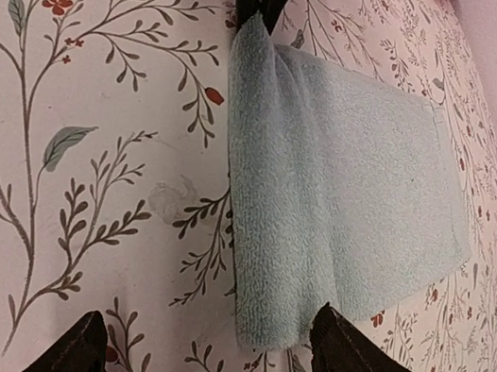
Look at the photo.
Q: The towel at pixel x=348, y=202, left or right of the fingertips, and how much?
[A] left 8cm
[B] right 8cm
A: B
